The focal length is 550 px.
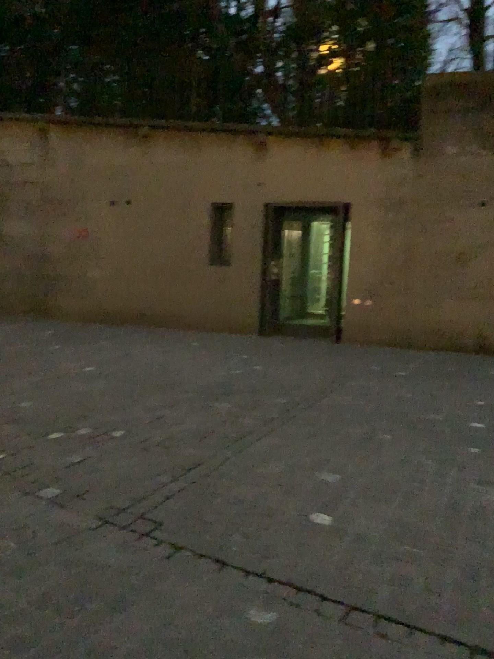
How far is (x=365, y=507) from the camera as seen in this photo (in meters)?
2.73

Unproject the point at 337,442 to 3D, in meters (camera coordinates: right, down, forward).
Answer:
(0.60, 0.79, 3.59)

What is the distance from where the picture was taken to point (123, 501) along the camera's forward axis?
8.85 feet

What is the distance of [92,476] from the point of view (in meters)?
2.97

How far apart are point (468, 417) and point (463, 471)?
42.1 inches

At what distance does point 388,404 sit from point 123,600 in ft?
9.78

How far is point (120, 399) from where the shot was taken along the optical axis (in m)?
4.47

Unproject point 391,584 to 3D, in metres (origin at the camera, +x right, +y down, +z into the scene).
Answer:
(0.56, 1.01, 2.12)

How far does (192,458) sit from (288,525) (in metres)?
0.92

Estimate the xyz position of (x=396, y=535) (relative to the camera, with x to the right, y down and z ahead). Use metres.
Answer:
(0.68, 0.96, 2.47)

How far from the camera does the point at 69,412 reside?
4.09 metres

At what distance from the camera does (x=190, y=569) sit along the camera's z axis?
2.16 metres

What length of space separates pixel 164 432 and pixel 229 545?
1469mm

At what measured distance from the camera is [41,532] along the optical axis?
2.36 meters

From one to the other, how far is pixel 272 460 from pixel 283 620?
1.41m

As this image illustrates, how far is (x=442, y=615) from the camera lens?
1.96 m

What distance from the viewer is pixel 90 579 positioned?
2.04 m
